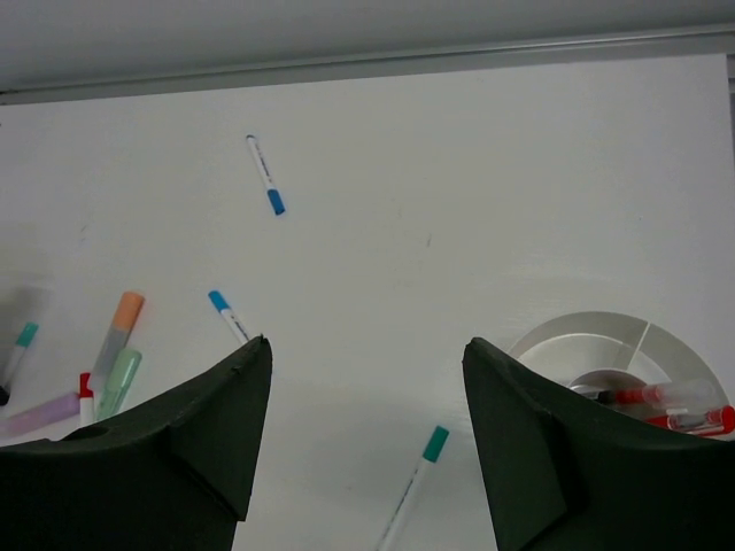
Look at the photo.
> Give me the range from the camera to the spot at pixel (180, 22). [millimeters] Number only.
601
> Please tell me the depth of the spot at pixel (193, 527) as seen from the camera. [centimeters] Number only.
8.4
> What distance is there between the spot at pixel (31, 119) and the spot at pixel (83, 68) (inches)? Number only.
4.6
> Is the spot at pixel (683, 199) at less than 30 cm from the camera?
nope
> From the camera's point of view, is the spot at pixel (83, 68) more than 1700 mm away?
nope
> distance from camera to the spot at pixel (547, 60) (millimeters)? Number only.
500
